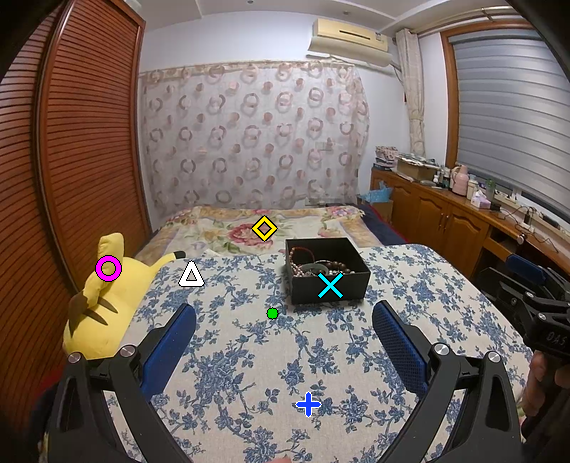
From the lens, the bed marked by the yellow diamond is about 128 centimeters away.
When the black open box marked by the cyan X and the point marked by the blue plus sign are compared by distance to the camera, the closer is the point marked by the blue plus sign.
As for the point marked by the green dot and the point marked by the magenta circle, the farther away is the point marked by the magenta circle.
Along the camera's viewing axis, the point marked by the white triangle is 42 centimeters out.
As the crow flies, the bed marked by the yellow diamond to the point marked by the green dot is 98 centimeters.
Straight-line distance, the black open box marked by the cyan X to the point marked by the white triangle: 27 centimeters.
